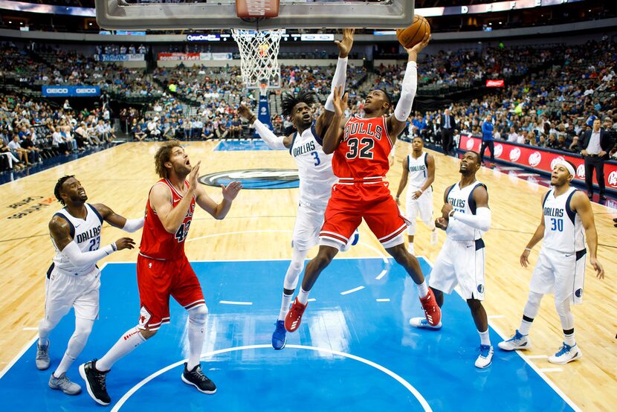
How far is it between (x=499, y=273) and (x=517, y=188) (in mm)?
6926

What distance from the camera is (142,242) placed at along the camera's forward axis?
12.9ft

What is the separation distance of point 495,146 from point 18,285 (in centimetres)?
1623

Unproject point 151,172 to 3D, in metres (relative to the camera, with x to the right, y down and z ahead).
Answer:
(-5.02, -1.08, 15.91)

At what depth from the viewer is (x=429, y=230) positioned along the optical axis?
30.2 feet

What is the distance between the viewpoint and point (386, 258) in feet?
24.7

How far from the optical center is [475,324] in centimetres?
484

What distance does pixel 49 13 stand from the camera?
37.9 meters

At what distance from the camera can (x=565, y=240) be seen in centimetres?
439

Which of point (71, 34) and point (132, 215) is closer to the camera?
point (132, 215)

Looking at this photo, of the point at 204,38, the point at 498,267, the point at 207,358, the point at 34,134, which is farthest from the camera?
the point at 204,38

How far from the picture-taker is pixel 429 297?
4.70 metres

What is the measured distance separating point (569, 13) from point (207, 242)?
1541 inches

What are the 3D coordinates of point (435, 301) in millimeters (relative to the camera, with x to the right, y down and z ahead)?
(1265, 948, 4941)

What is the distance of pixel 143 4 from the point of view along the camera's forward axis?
4336 millimetres

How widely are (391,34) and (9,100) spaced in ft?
89.4

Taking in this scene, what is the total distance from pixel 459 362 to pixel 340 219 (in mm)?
1704

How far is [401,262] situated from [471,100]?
29.9 meters

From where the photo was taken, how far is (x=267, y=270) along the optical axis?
693 cm

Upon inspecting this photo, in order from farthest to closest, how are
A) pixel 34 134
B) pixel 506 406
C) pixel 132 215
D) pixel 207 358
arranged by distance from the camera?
pixel 34 134 > pixel 132 215 > pixel 207 358 > pixel 506 406

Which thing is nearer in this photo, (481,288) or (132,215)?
(481,288)

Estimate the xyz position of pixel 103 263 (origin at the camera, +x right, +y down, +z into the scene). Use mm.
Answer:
(-2996, 843, 7285)

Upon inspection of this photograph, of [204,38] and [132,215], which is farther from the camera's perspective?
[204,38]
